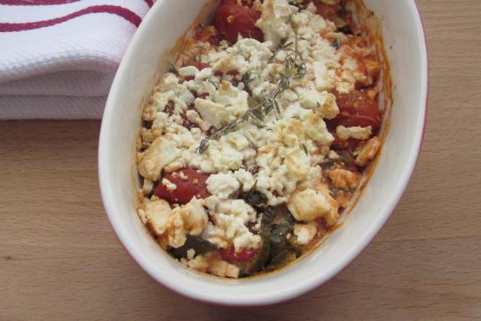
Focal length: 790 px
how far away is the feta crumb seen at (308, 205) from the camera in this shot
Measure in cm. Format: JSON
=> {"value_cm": 36.6}
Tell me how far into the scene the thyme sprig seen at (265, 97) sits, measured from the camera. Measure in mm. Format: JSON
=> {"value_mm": 390}
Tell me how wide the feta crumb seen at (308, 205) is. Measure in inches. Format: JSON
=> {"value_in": 0.8}
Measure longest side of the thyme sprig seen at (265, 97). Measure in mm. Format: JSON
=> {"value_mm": 68}
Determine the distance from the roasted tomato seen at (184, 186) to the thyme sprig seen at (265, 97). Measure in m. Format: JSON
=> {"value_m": 0.061}
